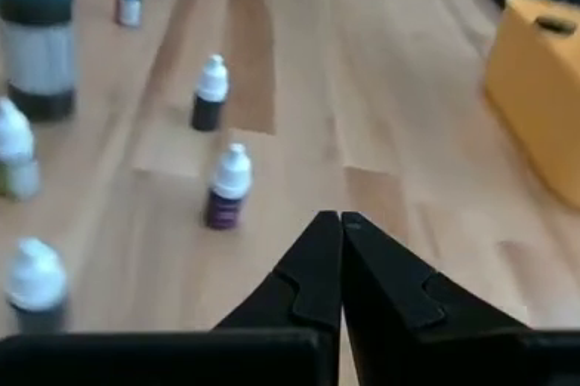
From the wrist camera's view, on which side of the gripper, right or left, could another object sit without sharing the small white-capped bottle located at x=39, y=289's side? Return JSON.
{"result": "right"}
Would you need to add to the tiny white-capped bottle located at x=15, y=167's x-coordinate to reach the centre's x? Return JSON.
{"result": "yes"}
